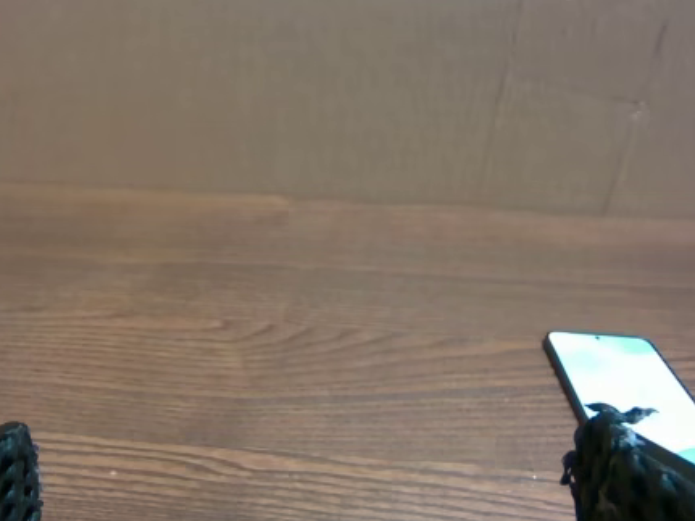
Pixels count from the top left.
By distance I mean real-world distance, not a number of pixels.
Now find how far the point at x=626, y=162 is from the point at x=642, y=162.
Around 1.7 cm
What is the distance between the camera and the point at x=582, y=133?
Around 59.7 cm
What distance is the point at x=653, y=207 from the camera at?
Around 64.2 cm
